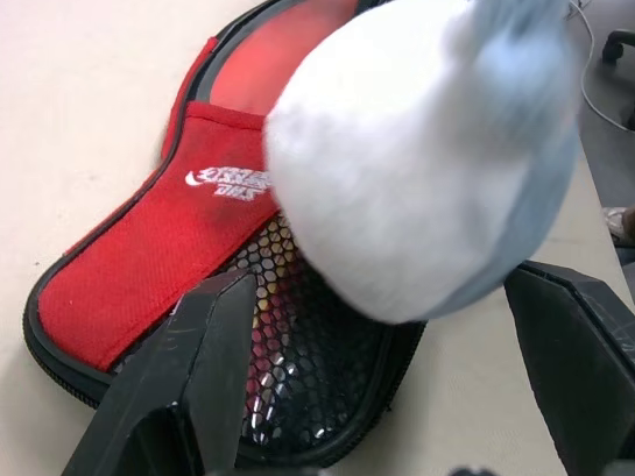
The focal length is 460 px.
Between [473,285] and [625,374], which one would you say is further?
[473,285]

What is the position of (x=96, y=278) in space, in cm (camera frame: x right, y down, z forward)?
(-7.1, 1.3, 14.9)

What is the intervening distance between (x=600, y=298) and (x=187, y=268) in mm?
115

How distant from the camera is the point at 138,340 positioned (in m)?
0.137

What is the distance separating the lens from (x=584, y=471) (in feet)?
0.234

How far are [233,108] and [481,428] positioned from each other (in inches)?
6.20

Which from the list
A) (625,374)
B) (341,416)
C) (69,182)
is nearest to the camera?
(625,374)

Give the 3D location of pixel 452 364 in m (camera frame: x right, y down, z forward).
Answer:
(0.043, 0.040, 0.144)

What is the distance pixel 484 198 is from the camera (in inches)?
2.94

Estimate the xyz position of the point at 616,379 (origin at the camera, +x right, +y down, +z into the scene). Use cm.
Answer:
(4.3, 2.1, 6.4)

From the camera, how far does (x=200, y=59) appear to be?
225 mm

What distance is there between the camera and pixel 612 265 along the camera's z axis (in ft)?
0.518

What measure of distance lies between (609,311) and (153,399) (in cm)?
7.1

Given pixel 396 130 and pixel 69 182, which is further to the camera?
pixel 69 182

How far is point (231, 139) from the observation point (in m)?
0.188

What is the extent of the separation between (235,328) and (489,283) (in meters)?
0.050

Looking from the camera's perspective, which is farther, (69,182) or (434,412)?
(69,182)

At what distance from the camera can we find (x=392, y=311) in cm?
9.2

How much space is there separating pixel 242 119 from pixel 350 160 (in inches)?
5.06

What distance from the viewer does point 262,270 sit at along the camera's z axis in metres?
0.147

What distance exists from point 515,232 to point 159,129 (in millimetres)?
188

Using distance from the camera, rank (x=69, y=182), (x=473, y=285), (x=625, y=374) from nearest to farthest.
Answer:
(x=625, y=374) → (x=473, y=285) → (x=69, y=182)

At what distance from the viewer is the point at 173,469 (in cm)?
6.4
